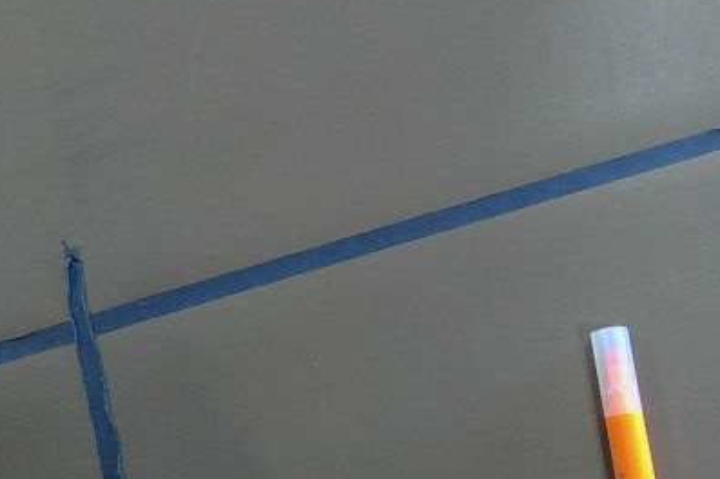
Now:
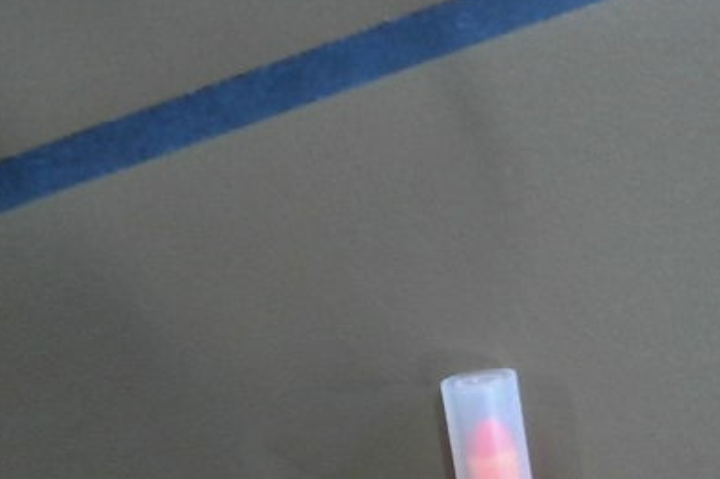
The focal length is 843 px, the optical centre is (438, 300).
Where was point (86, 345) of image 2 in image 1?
[414, 312]
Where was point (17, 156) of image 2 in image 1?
[390, 225]
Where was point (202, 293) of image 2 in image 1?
[473, 289]
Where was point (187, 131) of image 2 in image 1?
[471, 216]
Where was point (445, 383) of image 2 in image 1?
[592, 333]
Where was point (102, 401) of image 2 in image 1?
[420, 340]
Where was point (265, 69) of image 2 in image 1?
[508, 191]
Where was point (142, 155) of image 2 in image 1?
[449, 226]
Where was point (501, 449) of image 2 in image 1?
[621, 366]
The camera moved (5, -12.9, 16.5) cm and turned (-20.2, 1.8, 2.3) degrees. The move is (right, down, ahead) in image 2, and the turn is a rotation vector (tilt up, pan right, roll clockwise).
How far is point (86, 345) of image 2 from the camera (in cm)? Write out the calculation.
Same point in image 1: (414, 312)
Lens distortion: small
Corrected for the turn = (414, 312) rotated by (20.2, -1.8, -2.3) degrees = (379, 5)
Disparity in y = 5 − 345 = -340 px
Pixels from centre = 5 − 300 = -295 px
Depth = (focal length × move down − pixels from centre × move ahead) ÷ disparity = (843 × (-12.9) − (-295) × 16.5) ÷ (-340) = (-10874.7 − (-4867.5)) ÷ (-340) = -6007.2 ÷ (-340) = 17.7 cm
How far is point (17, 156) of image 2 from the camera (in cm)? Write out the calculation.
Same point in image 1: (390, 225)
Lens distortion: small
Corrected for the turn = (390, 225) rotated by (20.2, -1.8, -2.3) degrees = (347, -96)
Disparity in x = 347 − 17 = 330 px
Pixels from centre = 347 − 438 = -91 px
Depth = (focal length × move right − pixels from centre × move ahead) ÷ disparity = (843 × 5 − (-91) × 16.5) ÷ 330 = (4215 − (-1501.5)) ÷ 330 = 5716.5 ÷ 330 = 17.3 cm
